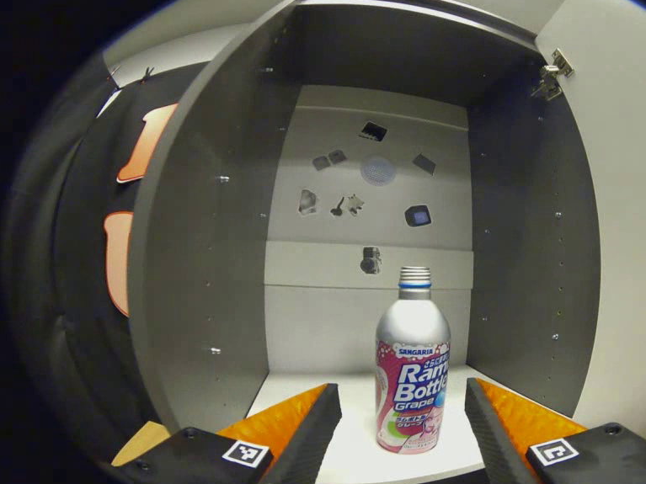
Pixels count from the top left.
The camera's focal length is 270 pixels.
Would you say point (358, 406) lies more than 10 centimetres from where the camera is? Yep
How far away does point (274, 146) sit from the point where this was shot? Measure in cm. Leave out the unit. 38.7
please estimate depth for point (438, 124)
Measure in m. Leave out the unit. 0.440
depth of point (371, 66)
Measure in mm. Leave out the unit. 381
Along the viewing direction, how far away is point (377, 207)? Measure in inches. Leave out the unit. 16.4
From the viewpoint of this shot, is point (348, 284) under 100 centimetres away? Yep
